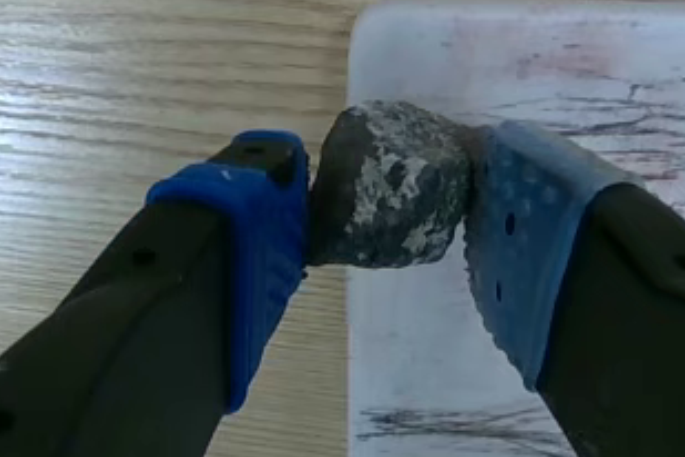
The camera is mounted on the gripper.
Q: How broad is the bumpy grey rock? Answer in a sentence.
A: I'd say 2.3 cm.
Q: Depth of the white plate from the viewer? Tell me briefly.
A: Maybe 13.8 cm.
